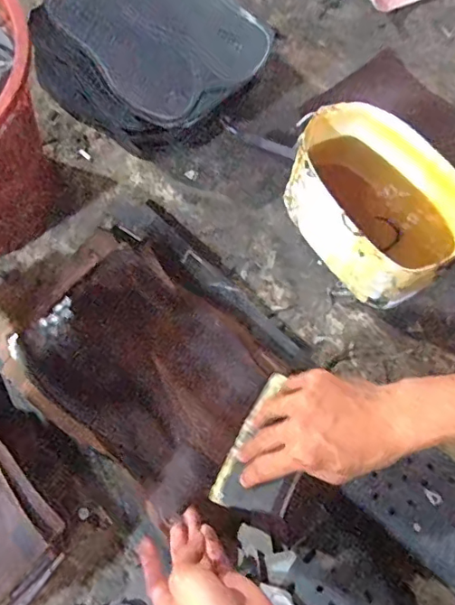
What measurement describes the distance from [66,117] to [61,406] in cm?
39.3

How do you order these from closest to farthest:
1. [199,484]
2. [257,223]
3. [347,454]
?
[347,454]
[199,484]
[257,223]

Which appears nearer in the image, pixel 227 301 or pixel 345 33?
pixel 227 301

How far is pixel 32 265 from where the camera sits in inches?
25.11

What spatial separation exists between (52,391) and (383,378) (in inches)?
14.38

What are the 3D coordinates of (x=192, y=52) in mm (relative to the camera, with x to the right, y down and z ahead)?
(-42, -296, 627)

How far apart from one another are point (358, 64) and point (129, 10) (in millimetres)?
321

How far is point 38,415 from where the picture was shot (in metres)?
0.565

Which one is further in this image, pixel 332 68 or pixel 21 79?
pixel 332 68

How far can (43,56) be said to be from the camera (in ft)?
2.302

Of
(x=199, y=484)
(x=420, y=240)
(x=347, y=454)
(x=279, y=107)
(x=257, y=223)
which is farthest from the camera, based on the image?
(x=279, y=107)

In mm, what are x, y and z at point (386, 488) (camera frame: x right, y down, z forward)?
(155, 182, 519)

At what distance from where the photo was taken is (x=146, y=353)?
56.5 centimetres

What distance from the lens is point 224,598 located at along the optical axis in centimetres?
39.4

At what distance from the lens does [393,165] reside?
1.951 ft

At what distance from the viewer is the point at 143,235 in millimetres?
640

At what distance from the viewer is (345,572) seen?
19.55 inches

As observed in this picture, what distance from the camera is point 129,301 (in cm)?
57.9

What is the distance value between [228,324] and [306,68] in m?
0.405

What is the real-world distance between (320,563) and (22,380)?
35.0 centimetres

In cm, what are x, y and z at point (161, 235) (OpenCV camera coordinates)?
(-8.1, -8.2, 64.1)

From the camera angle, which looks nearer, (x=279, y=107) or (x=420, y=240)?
(x=420, y=240)
